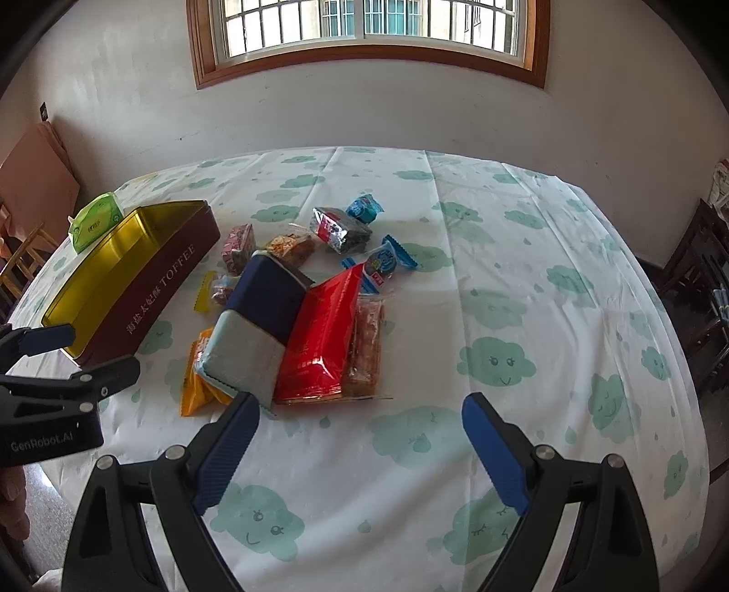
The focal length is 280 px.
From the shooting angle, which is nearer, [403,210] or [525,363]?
[525,363]

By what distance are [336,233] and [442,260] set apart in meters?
0.110

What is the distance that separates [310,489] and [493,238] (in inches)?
12.35

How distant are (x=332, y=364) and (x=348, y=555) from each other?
0.391 ft

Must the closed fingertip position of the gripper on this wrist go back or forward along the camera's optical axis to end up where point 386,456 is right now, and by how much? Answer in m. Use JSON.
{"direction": "forward", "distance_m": 0.029}

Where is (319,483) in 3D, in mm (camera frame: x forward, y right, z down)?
(148, -24, 104)

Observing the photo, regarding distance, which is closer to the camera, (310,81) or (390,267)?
(390,267)

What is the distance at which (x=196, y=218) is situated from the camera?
0.263 metres

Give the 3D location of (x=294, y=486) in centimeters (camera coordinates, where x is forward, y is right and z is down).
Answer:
(14.7, -4.0, 10.6)

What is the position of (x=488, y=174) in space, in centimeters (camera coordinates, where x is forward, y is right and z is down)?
(43.1, 23.9, -26.1)

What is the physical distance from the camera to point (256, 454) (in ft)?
0.522

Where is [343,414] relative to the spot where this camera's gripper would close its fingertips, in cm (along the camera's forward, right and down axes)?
(4.9, -1.1, 3.0)

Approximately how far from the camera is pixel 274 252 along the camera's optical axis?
252 mm

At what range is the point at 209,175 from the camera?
1.544ft

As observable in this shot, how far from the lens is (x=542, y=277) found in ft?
0.841

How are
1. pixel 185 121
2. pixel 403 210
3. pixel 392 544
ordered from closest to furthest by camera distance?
pixel 392 544, pixel 403 210, pixel 185 121

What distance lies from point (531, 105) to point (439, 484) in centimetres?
134.9

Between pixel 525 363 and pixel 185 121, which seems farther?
pixel 185 121

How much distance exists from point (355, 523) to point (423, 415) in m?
0.084

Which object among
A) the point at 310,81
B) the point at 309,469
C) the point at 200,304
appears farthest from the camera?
the point at 310,81

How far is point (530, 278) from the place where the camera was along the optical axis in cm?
25.5

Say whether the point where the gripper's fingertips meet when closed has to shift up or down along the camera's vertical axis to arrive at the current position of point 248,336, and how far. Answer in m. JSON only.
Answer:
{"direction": "up", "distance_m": 0.022}

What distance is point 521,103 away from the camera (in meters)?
0.768

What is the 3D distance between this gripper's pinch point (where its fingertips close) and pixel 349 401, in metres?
0.059

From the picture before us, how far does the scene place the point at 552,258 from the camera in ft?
0.907

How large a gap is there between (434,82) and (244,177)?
36.33 inches

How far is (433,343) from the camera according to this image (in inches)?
8.30
